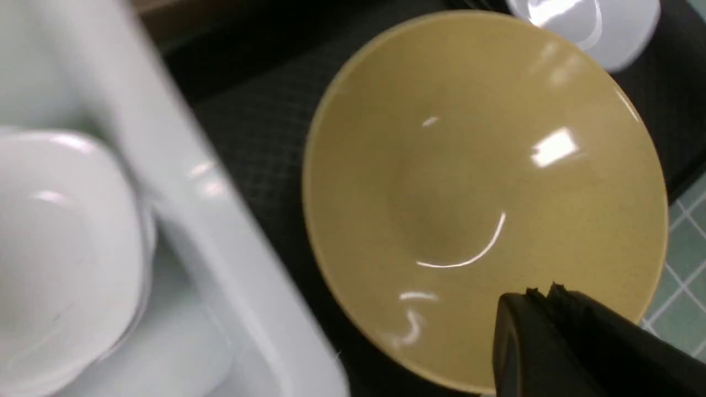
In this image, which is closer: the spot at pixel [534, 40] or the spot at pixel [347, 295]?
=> spot at pixel [347, 295]
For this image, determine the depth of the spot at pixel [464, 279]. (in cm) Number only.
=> 33.3
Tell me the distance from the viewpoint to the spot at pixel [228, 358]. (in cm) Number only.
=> 30.5
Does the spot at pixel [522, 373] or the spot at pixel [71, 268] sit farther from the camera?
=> spot at pixel [71, 268]
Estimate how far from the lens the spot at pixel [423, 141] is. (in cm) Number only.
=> 35.0
